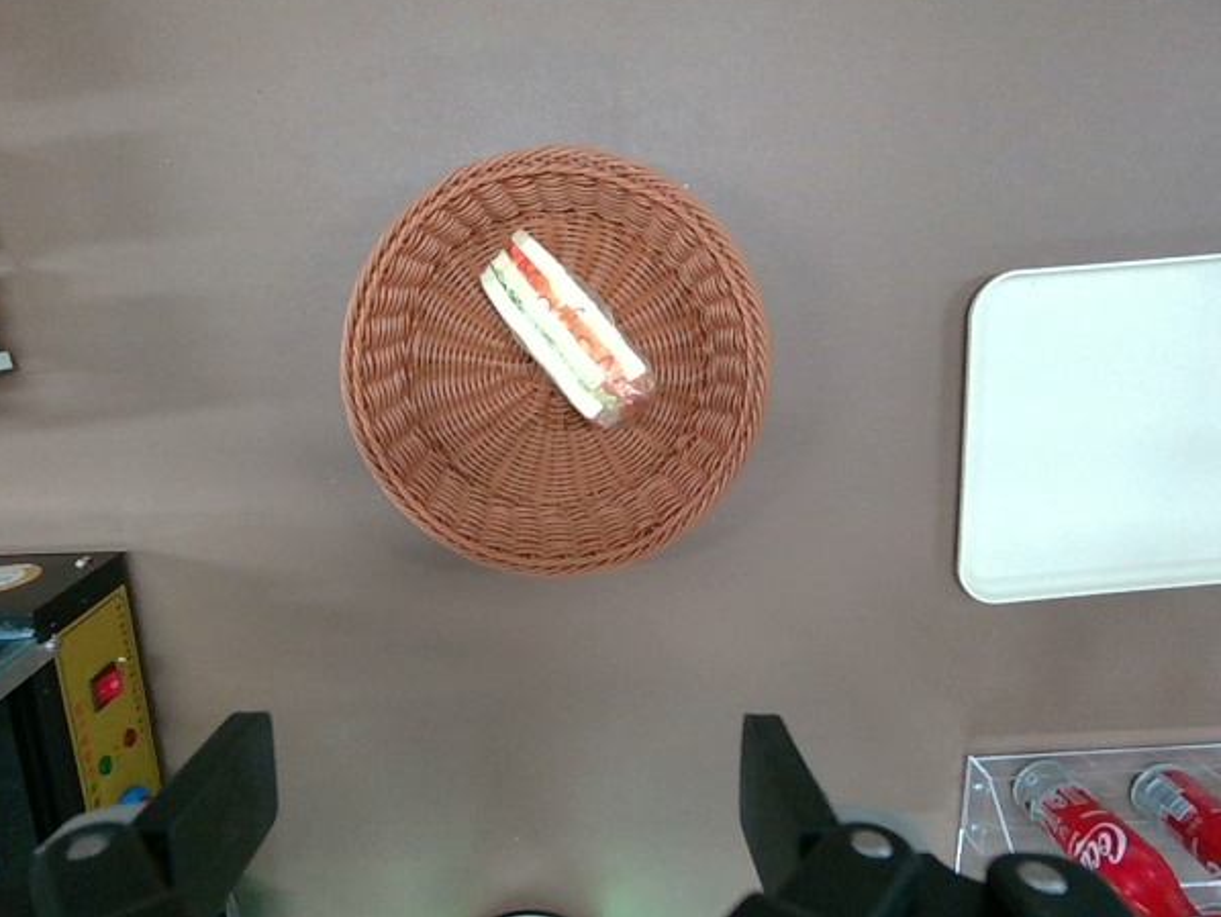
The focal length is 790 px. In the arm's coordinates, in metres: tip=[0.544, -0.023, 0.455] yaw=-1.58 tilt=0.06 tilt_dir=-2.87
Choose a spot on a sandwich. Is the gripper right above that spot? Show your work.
Sandwich: pixel (564, 325)
Going straight down, the gripper lands at: (544, 413)
Offset right in the picture ~ 0.016 m
Offset up in the picture ~ 0.067 m
Picture right, in the arm's axes = (cos(yaw), sin(yaw)) = (cos(-1.58), sin(-1.58)) = (-0.009, -1.000)
Picture up, in the arm's axes = (-sin(yaw), cos(yaw)) = (1.000, -0.009)
Move = offset right * picture right + offset up * picture up = 0.016 * (-0.009, -1.000) + 0.067 * (1.000, -0.009) = (0.067, -0.017) m
Goal = tip + move = (0.544, -0.023) + (0.067, -0.017) = (0.611, -0.040) m
Length of the move = sqrt(0.067**2 + (-0.017)**2) = 0.069 m
Lined up (within 0.02 m)? 0.069 >= 0.02, so no
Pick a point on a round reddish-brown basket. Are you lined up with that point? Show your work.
Round reddish-brown basket: pixel (427, 442)
Going straight down, the gripper lands at: (544, 413)
Offset right in the picture ~ -0.087 m
Offset up in the picture ~ -0.020 m
Picture right, in the arm's axes = (cos(yaw), sin(yaw)) = (cos(-1.58), sin(-1.58)) = (-0.009, -1.000)
Picture up, in the arm's axes = (-sin(yaw), cos(yaw)) = (1.000, -0.009)
Move = offset right * picture right + offset up * picture up = -0.087 * (-0.009, -1.000) + (-0.020) * (1.000, -0.009) = (-0.019, 0.087) m
Goal = tip + move = (0.544, -0.023) + (-0.019, 0.087) = (0.525, 0.064) m
Length of the move = sqrt((-0.019)**2 + 0.087**2) = 0.089 m
Lined up (within 0.02 m)? 0.089 >= 0.02, so no
